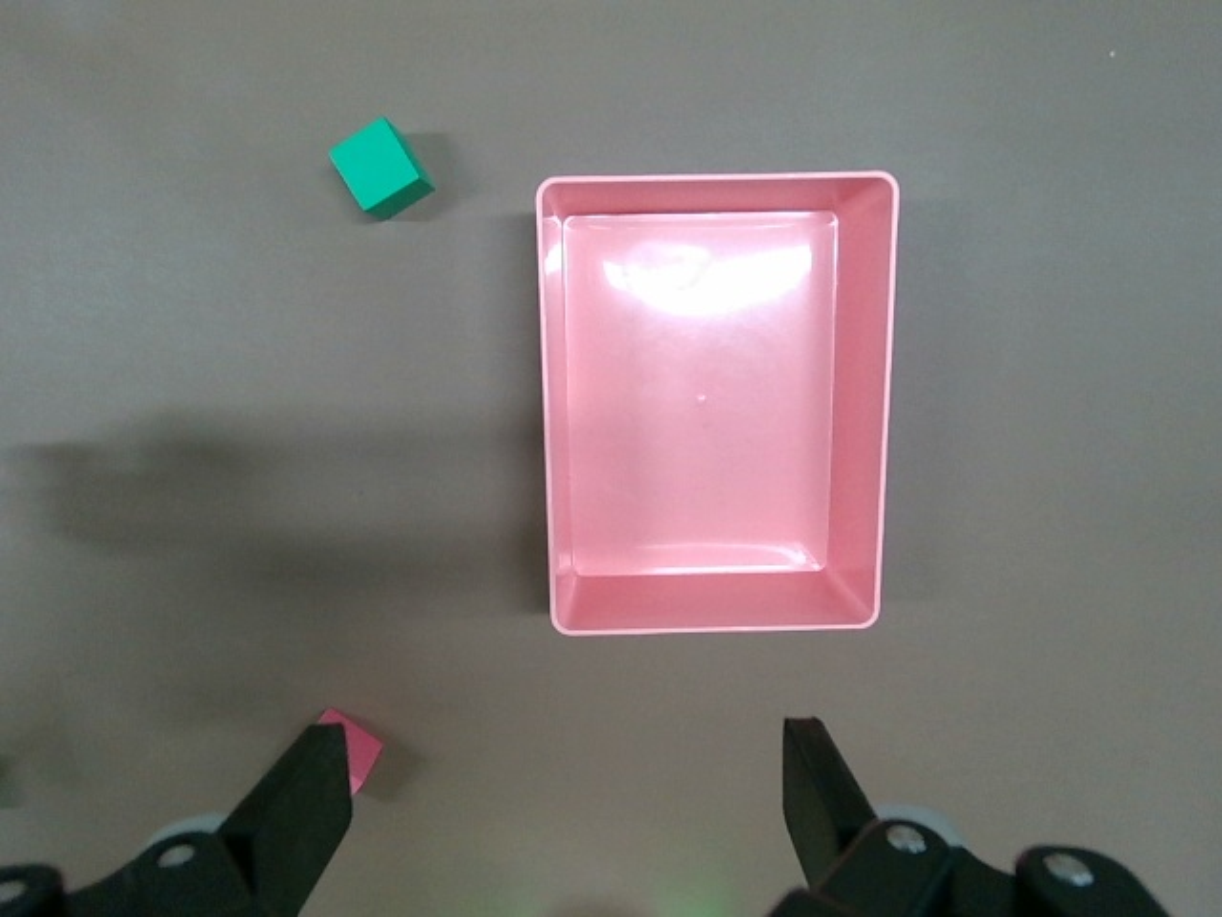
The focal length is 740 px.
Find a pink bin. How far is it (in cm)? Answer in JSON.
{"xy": [883, 402], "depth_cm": 51.4}
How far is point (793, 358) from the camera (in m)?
0.60
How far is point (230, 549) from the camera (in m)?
0.63
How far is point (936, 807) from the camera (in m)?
0.68
